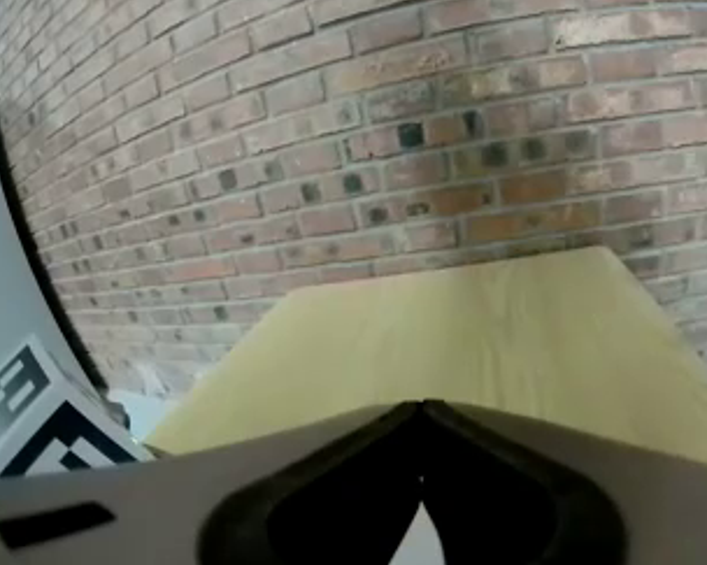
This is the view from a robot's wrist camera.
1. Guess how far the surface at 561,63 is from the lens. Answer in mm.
Around 401 millimeters
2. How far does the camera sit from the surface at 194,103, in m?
Around 0.632 meters
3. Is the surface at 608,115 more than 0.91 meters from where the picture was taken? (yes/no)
No
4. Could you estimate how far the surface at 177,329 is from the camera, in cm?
Around 96.3 centimeters
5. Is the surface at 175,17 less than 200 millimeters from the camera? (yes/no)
No
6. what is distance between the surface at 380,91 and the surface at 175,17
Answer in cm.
Around 46.2 centimeters
